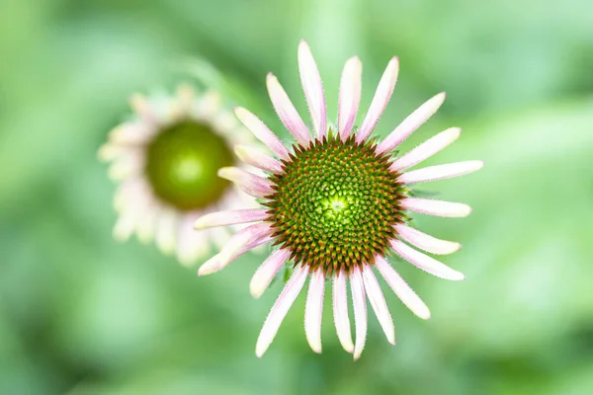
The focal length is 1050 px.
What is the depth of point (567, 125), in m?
0.254
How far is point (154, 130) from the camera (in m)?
0.273
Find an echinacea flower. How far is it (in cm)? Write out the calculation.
Pixel: (338, 207)
Edge pixels: (320, 350), (356, 59)
Size in the image = √((356 − 320)² + (350 − 59)²) = 293 px
Actual size ≈ 5.9 cm
Depth = focal length × actual size / size in the image = 1050 × 5.9 / 293 = 21.1 cm
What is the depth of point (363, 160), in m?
0.214
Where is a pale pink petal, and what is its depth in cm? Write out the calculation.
Pixel: (312, 88)
Edge pixels: (302, 40), (322, 137)
Size in the image = √((322 − 302)² + (137 − 40)²) = 99 px
Actual size ≈ 1.9 cm
Depth = focal length × actual size / size in the image = 1050 × 1.9 / 99 = 20.2 cm
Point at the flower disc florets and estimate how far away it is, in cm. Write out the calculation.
Pixel: (335, 204)
Edge pixels: (295, 263), (374, 144)
Size in the image = √((374 − 295)² + (263 − 144)²) = 143 px
Actual size ≈ 2.9 cm
Depth = focal length × actual size / size in the image = 1050 × 2.9 / 143 = 21.3 cm
